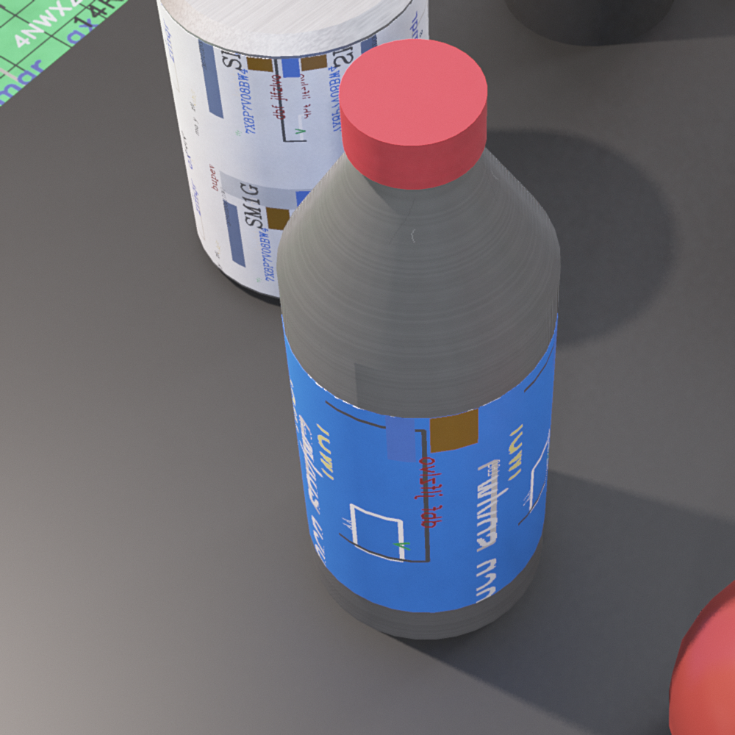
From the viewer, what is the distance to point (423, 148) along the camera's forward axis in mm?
370

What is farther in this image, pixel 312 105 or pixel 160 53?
pixel 160 53

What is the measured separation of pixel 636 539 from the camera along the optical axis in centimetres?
51.5

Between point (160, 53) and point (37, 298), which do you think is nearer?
point (37, 298)

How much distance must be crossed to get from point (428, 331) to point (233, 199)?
0.15 metres

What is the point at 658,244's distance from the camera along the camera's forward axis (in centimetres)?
57.7

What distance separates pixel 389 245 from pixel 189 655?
0.16 m

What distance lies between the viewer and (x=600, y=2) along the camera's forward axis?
0.61 meters

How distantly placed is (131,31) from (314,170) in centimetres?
15.4

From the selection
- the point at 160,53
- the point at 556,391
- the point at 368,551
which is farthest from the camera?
the point at 160,53

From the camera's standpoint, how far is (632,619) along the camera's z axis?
0.50m

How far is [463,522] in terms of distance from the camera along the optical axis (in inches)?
17.87

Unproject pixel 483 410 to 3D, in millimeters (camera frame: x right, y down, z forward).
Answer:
(26, 10, 419)

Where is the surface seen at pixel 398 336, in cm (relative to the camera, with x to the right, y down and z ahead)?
(0.7, -0.7, 39.9)

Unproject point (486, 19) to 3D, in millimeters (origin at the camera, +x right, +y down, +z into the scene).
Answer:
(41, -119, 639)

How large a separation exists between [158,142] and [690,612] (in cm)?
23.5

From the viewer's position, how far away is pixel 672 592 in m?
0.51

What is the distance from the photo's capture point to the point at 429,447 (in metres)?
0.42

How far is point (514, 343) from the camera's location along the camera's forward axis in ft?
1.33

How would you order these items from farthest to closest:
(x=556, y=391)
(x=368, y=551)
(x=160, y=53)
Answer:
(x=160, y=53) → (x=556, y=391) → (x=368, y=551)

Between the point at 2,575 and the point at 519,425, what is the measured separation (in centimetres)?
16.5

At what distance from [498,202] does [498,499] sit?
0.287 feet
